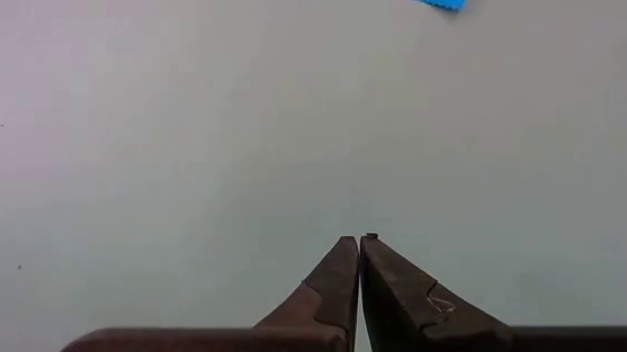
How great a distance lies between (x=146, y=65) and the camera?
0.557 feet

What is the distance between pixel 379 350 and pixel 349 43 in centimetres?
13.1

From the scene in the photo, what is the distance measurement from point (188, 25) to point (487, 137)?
14.5 cm

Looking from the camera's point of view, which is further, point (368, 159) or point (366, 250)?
point (368, 159)

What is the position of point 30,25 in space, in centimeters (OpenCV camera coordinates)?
(-13.1, -7.0, 17.4)

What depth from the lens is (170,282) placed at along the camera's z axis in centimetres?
16.2

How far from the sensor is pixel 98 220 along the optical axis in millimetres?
166

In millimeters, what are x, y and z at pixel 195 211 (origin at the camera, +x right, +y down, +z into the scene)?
(-53, 16, 164)

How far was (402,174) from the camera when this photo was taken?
0.527 feet

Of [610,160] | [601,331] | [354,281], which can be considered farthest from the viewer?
[610,160]

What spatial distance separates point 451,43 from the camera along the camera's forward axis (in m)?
0.163

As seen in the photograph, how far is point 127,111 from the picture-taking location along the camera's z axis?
16.9cm

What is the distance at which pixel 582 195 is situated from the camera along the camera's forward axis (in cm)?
15.6

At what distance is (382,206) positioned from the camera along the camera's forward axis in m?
0.160

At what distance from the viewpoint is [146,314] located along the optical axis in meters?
0.162

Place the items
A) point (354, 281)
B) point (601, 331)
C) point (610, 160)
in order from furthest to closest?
point (610, 160)
point (354, 281)
point (601, 331)

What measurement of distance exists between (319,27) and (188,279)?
127mm

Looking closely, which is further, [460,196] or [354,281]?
[460,196]

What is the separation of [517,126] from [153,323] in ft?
0.604

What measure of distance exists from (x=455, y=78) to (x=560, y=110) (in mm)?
49

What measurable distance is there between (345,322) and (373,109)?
0.119 metres

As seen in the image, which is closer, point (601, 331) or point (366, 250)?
point (601, 331)

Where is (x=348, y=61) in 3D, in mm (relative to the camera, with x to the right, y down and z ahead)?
(16, -51, 165)
